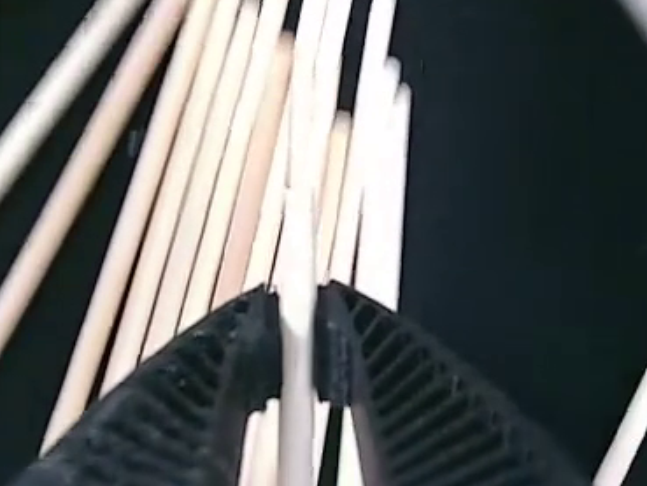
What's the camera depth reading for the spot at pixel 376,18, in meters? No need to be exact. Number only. 0.19
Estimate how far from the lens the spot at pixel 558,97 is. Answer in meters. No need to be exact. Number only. 0.19
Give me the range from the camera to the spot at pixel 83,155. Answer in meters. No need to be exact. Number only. 0.19
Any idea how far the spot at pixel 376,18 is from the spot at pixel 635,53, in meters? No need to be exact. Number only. 0.07
